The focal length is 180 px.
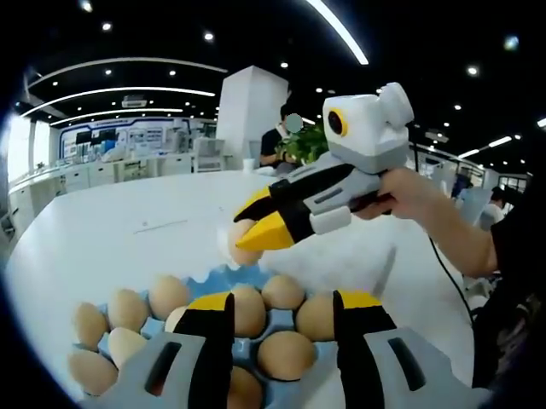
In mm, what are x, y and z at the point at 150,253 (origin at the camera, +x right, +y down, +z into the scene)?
(-204, 71, 228)

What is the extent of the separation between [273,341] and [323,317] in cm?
4.6

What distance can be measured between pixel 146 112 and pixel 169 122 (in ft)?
3.325

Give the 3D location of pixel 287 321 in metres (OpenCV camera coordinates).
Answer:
(0.006, 0.091, 0.126)

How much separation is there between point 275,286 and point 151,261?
0.646ft

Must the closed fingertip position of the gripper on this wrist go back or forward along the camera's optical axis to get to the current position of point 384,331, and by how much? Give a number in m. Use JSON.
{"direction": "back", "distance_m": 0.066}

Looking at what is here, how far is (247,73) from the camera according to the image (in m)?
2.693

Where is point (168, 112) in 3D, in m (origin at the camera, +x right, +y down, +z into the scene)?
(-3.810, -3.316, 4.708)

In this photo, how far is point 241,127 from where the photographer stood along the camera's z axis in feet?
9.703

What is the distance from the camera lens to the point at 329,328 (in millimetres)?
115

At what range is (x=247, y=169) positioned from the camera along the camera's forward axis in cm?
106.1

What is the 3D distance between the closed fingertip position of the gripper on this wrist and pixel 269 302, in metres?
0.035

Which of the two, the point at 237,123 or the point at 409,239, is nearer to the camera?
the point at 409,239

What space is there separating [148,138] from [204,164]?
14.795 feet

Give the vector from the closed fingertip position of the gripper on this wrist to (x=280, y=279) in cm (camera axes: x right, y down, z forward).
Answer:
(0.3, 1.5, 3.5)

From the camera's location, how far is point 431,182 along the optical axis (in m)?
0.138

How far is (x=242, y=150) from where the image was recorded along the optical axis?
119.53 inches

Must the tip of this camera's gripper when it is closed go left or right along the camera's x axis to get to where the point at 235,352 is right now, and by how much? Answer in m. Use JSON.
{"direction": "left", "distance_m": 0.027}

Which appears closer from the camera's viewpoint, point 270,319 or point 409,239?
point 270,319

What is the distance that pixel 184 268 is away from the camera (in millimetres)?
216

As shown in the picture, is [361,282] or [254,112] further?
[254,112]

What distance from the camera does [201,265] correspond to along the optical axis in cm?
23.2

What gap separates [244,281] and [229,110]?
147.37 inches

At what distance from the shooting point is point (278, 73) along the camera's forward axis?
3010 mm

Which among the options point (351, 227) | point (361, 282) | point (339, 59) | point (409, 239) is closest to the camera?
point (361, 282)

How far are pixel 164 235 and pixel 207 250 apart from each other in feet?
0.330

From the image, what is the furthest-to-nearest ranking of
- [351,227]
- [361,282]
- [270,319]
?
[351,227] > [361,282] > [270,319]
